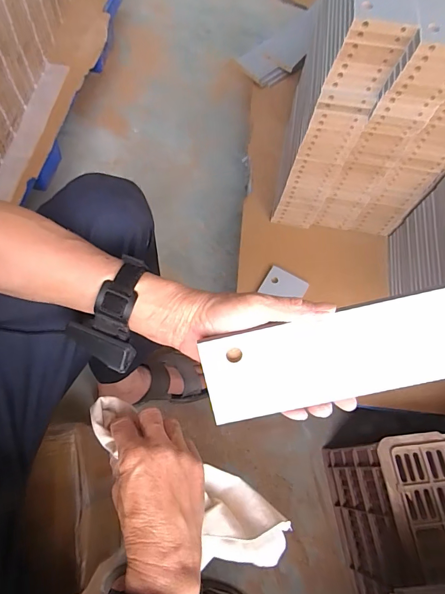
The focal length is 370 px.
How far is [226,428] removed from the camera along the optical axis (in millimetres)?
777

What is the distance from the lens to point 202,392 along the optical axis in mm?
776

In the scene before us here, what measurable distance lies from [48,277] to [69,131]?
0.89m

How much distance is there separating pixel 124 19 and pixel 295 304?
4.427 feet

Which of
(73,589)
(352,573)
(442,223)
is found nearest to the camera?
(73,589)

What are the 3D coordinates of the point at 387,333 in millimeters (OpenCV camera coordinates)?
(140, 35, 336)

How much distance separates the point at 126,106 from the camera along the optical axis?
1.15 metres

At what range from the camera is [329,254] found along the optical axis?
89.5 cm

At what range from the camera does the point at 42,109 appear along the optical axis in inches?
35.69

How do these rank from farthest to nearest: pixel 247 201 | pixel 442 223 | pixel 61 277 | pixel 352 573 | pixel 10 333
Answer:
pixel 247 201 > pixel 442 223 > pixel 352 573 > pixel 10 333 > pixel 61 277

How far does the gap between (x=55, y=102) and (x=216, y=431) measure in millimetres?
845

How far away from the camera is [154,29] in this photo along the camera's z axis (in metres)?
1.30

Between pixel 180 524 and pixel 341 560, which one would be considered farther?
pixel 341 560

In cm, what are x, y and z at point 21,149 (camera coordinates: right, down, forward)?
(-46.4, -32.7, 85.8)

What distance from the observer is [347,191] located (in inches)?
29.84

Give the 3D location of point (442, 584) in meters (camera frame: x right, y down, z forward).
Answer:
(0.291, 0.385, 0.480)

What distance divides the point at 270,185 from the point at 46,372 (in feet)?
2.16

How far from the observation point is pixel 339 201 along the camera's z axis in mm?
780

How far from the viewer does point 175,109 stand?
1.18 meters

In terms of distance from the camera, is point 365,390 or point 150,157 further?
point 150,157

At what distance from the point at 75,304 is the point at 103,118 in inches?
36.55

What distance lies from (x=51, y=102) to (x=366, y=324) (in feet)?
3.02
